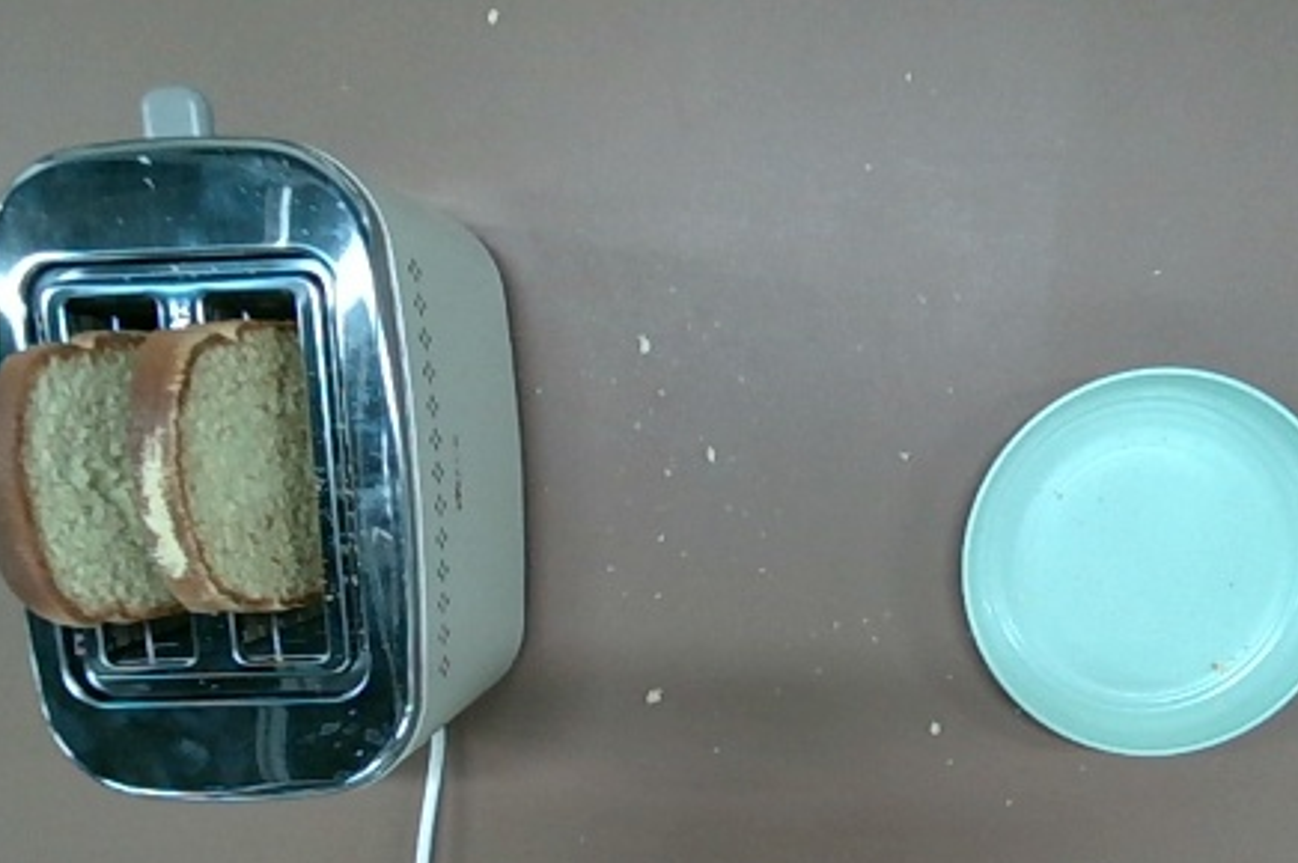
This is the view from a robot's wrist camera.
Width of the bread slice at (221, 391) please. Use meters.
Approx. 0.062 m
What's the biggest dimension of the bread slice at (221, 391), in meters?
Approx. 0.099 m
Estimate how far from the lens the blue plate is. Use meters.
Approx. 0.597 m
